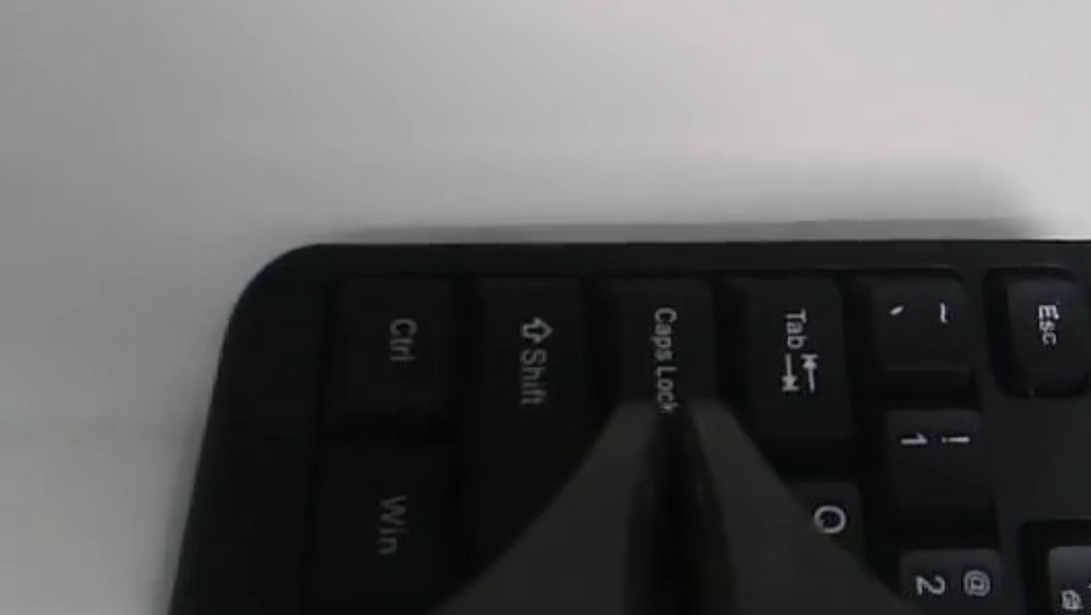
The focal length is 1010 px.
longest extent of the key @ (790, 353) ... 0.9 inches.
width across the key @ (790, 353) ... 0.6 inches.
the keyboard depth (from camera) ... 5.8 inches.
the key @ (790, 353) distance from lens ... 5.8 inches.
